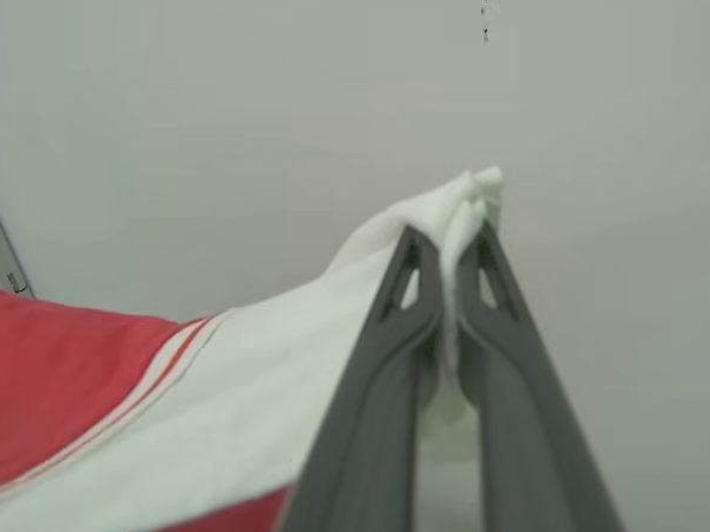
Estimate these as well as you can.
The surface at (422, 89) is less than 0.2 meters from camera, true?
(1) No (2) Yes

1

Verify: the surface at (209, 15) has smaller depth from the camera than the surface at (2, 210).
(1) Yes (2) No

1

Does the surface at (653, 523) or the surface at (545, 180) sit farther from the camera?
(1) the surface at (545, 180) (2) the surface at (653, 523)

2

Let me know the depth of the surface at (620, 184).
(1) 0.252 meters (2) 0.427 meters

2

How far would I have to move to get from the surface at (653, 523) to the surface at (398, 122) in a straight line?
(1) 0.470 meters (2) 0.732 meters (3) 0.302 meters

1

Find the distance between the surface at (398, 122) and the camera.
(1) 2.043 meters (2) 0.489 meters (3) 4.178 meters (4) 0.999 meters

2

